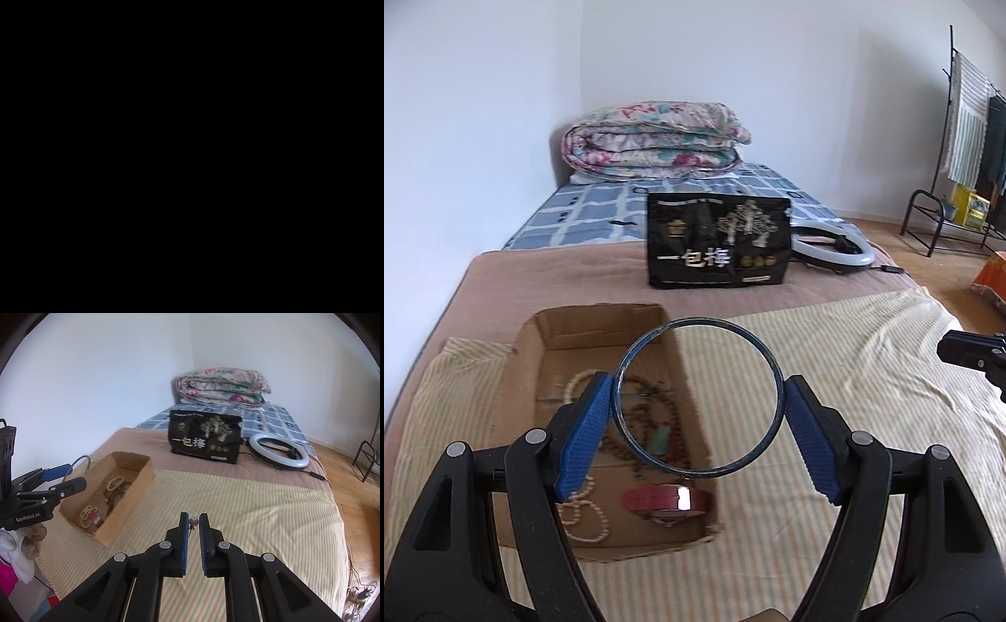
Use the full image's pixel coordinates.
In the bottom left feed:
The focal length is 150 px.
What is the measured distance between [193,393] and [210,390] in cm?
13.3

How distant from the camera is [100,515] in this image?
0.308 metres

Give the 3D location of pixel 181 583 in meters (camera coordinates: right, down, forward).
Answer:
(-0.015, 0.180, 0.204)

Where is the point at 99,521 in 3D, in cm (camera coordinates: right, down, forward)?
(-18.0, 8.4, 23.8)

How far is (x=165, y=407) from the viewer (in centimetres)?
105.2

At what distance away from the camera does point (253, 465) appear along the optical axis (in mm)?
433

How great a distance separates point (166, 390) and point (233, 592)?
3.999 feet

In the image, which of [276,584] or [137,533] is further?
[137,533]

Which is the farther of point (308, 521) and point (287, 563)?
point (308, 521)

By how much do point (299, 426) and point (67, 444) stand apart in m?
1.957

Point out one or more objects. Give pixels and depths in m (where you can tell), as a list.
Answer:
- small pearl earring (193, 521): 0.117 m
- bangle (80, 465)
- box (133, 493): 0.318 m

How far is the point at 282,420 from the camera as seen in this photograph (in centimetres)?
84.8

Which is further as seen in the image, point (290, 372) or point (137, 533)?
point (290, 372)

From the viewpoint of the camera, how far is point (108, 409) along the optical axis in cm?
59.2

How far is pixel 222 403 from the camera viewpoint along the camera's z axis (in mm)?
1025

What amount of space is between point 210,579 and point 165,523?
0.149 metres

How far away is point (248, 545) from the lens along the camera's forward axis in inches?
9.66

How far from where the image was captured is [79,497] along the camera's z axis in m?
0.321
